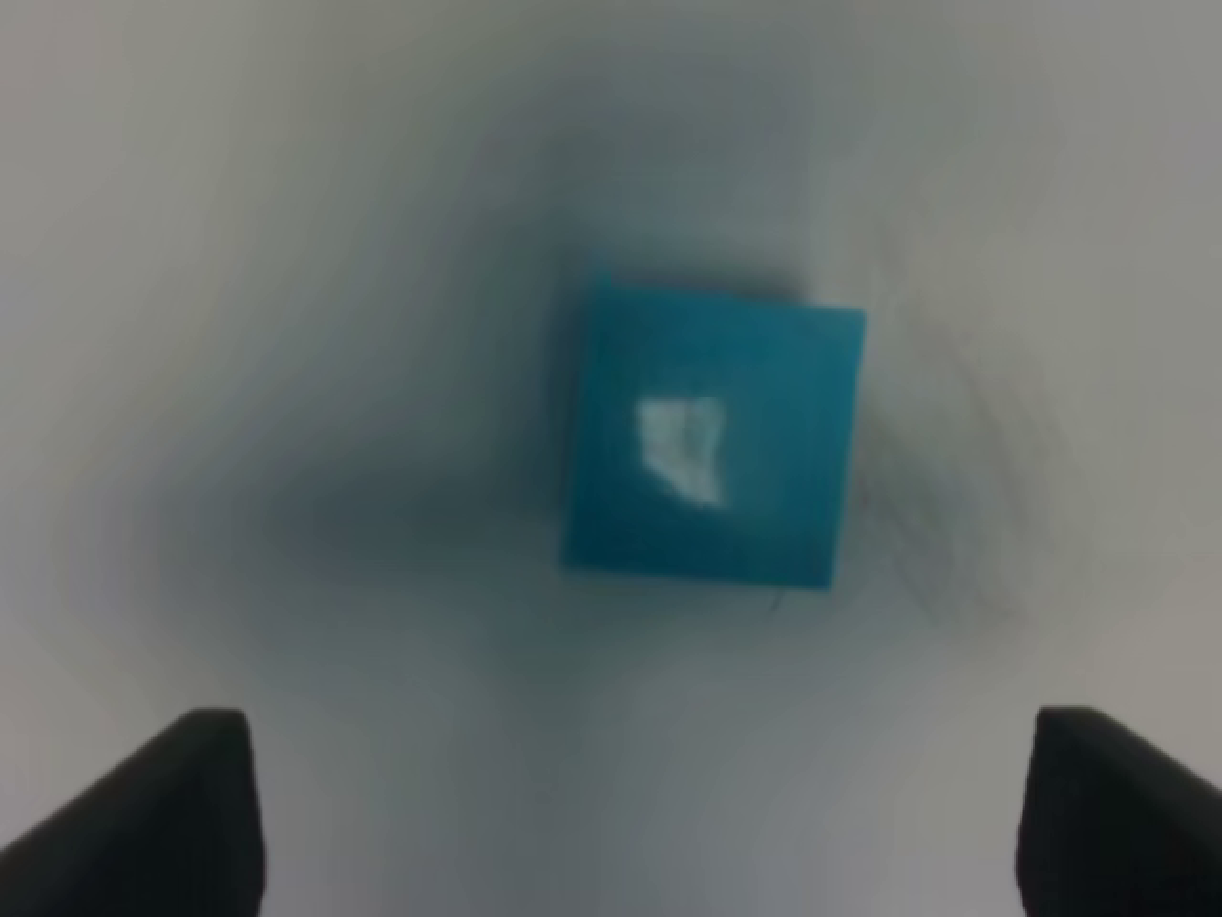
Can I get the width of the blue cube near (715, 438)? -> 4.3 cm
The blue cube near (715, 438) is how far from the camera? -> 18.2 cm
